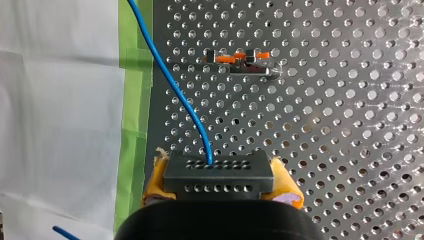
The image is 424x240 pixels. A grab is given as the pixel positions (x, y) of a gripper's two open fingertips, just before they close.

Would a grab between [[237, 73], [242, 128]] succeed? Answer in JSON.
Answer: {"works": false, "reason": "finger_hits_object"}

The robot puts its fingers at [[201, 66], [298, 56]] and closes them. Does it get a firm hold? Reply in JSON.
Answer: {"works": true}

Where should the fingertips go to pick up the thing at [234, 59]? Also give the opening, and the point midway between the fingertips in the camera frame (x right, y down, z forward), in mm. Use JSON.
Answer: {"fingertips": [[245, 82], [249, 38]], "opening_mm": 29, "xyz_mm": [23, -47, 207]}

